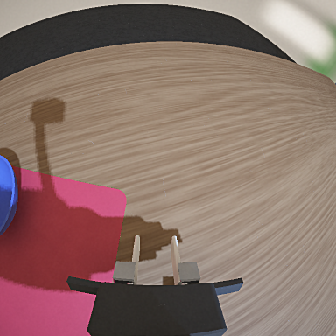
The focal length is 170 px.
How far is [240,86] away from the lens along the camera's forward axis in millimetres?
307

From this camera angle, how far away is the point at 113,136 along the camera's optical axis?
0.202 meters

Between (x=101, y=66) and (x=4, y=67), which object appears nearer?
(x=101, y=66)

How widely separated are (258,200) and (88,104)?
26.7 centimetres

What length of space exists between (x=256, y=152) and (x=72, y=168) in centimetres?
24.9

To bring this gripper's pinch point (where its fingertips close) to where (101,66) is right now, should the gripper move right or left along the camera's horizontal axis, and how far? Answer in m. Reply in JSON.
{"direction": "left", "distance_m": 0.109}

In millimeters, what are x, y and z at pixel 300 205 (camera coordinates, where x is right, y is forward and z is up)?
(208, 210, -58)

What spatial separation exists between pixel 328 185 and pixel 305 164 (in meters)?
0.086

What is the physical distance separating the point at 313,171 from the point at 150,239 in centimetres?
31.8

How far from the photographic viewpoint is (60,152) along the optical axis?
179 mm

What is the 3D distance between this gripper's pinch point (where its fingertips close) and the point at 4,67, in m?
2.591

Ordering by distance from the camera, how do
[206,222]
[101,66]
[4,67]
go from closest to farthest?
[206,222]
[101,66]
[4,67]

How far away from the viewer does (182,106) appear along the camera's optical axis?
0.245 m

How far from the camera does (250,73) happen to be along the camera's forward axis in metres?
0.347

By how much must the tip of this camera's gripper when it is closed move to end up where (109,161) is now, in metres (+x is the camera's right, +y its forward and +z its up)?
(-0.055, 0.038, 0.077)

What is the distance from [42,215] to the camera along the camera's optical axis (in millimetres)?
144

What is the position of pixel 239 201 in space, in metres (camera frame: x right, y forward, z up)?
(0.087, 0.194, -0.040)

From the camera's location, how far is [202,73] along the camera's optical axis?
298 millimetres

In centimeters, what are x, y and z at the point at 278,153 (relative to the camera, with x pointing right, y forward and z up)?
(18.3, 24.4, 2.3)

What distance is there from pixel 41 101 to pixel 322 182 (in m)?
0.524

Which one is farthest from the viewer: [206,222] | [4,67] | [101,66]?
[4,67]

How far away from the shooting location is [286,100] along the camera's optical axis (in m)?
0.335

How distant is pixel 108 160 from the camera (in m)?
0.187

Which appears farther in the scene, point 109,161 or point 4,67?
point 4,67

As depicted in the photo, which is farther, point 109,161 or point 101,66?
point 101,66

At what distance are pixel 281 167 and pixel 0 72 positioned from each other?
2.605 metres
